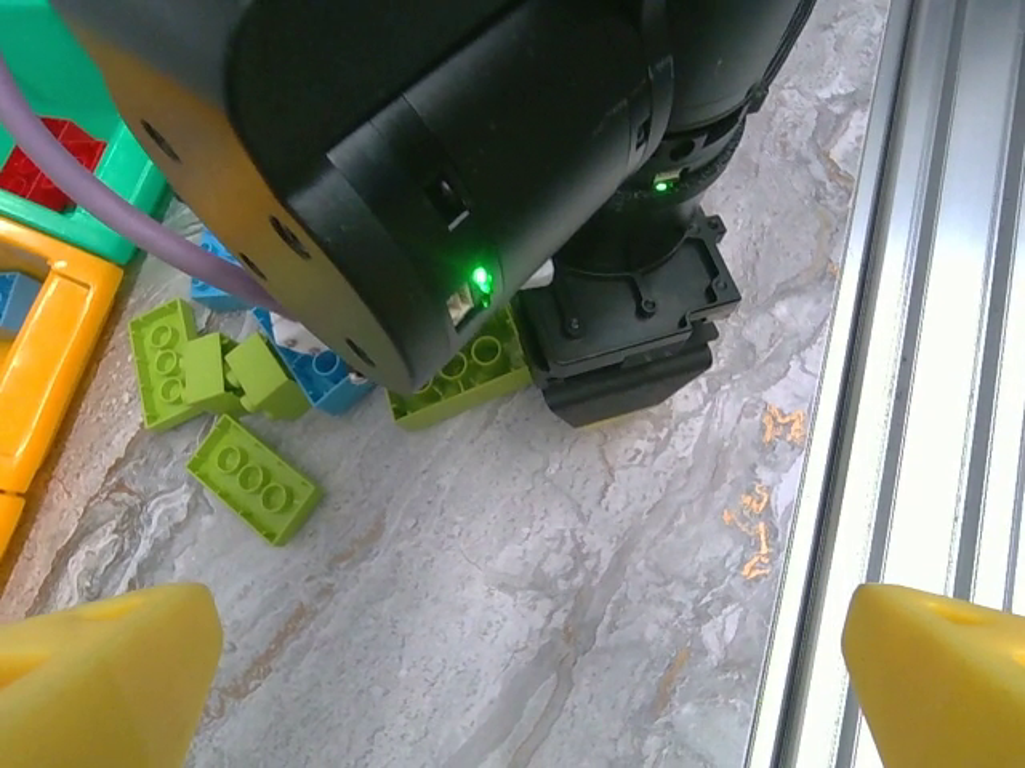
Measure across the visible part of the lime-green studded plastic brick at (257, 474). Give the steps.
True size ≈ 3.1 cm
Edges: (231, 508), (274, 454)
Size in the image = √((274 − 231)² + (508 − 454)²) = 69 px
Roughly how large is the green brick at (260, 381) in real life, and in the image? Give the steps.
True size ≈ 4.1 cm
Edges: (237, 348), (289, 420)
Size in the image = √((289 − 237)² + (420 − 348)²) = 89 px
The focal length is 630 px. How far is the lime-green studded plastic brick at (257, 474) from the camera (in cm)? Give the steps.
Distance = focal length × true size / size in the image = 630 × 3.1 / 69 = 28.3 cm
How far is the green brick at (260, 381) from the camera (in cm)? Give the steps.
Distance = focal length × true size / size in the image = 630 × 4.1 / 89 = 29.0 cm
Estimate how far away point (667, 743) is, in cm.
23.2
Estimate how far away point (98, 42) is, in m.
0.067
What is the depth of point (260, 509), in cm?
28.5
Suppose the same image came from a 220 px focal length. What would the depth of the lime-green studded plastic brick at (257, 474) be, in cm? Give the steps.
Distance = focal length × true size / size in the image = 220 × 3.1 / 69 = 9.9 cm
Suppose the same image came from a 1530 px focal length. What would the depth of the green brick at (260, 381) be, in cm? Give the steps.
Distance = focal length × true size / size in the image = 1530 × 4.1 / 89 = 70.5 cm
